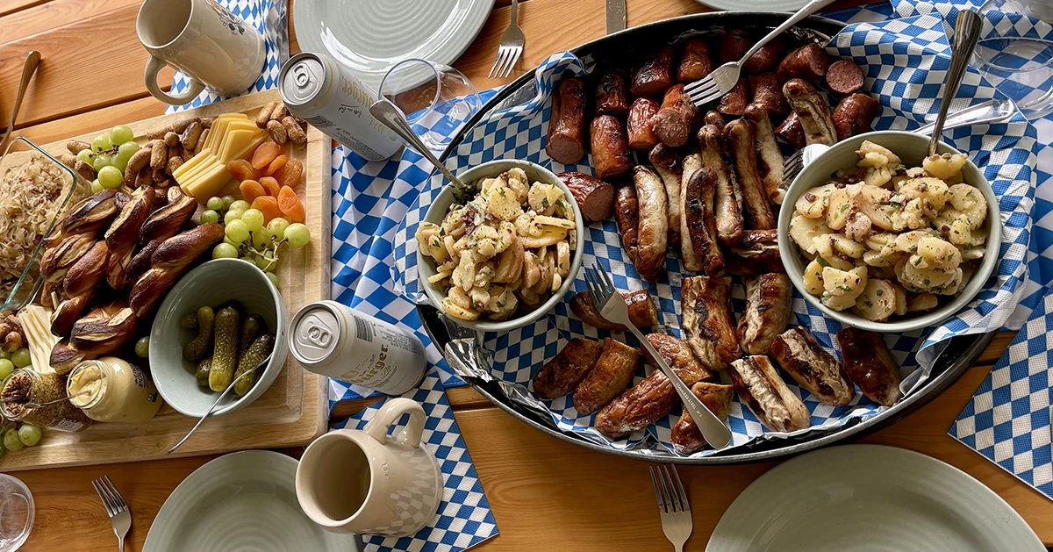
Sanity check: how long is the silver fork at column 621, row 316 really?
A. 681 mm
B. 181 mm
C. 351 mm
B

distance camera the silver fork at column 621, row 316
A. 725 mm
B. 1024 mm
A

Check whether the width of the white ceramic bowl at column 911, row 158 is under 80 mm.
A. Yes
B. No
B

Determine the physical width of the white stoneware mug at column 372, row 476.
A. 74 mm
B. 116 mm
B

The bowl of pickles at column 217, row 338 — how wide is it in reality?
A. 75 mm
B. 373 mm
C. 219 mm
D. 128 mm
D

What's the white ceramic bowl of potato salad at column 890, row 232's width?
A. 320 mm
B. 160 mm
B

